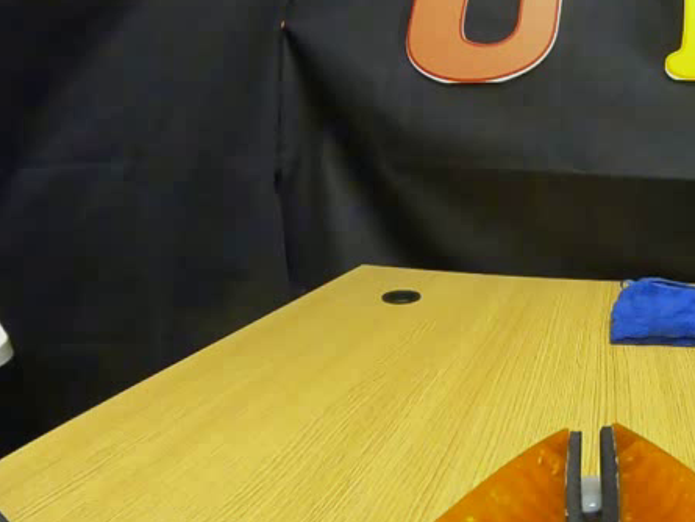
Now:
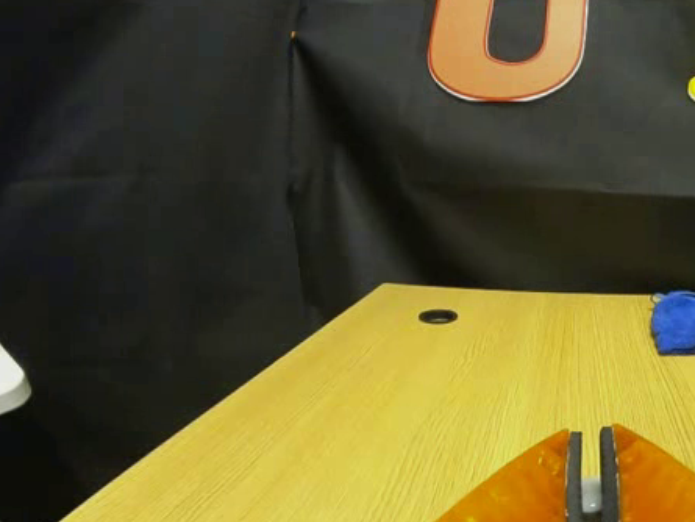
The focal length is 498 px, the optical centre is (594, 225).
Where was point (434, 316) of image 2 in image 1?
[397, 297]
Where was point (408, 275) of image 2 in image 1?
[388, 258]
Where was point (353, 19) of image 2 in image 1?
[339, 8]
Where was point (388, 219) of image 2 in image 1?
[371, 202]
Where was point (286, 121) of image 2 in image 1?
[276, 108]
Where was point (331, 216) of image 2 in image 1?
[318, 200]
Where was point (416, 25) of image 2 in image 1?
[397, 11]
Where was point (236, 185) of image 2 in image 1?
[225, 170]
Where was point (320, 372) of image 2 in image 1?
[269, 345]
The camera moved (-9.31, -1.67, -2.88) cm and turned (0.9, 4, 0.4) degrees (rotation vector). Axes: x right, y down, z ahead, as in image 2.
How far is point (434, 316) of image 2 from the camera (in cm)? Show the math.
Match in image 1: (397, 297)
Lens distortion: too large to triangulate
Depth by eye: about 63.8 cm
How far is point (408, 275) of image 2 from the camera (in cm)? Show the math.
Match in image 1: (388, 258)
Lens distortion: too large to triangulate
Depth by eye: about 83.8 cm
